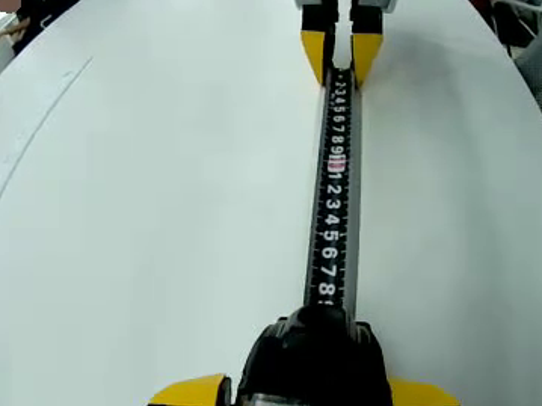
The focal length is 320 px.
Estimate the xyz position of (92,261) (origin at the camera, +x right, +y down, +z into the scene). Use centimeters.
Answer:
(-13.5, 4.0, 21.0)

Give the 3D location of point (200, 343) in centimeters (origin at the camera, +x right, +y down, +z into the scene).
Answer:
(-4.2, 7.8, 16.5)

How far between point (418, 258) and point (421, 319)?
3.6 centimetres

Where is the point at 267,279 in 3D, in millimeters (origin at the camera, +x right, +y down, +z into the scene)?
(-2, 44, 178)

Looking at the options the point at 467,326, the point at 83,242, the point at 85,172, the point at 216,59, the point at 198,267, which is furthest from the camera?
the point at 216,59

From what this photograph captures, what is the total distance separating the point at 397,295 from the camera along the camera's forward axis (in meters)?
0.16

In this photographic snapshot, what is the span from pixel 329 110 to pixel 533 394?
23.8 cm

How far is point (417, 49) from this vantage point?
281 mm

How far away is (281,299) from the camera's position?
0.17 meters

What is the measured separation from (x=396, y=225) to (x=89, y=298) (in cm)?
21.3

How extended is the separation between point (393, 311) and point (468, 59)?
10.83 inches

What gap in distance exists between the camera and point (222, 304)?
17.5 cm

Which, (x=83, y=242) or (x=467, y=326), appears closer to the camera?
(x=467, y=326)

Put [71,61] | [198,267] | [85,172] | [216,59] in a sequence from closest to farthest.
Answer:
1. [198,267]
2. [85,172]
3. [216,59]
4. [71,61]

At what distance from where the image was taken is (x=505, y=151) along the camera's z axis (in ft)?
0.64

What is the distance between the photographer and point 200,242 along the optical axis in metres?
0.20

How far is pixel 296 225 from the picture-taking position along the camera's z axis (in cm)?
19.4

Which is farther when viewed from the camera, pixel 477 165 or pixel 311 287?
pixel 477 165

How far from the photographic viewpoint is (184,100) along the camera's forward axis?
290 millimetres

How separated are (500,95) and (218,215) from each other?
0.27 metres

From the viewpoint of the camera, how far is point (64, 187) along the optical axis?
0.27 m

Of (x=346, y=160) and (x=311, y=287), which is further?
(x=346, y=160)

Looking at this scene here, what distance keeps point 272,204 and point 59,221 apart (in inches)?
7.73
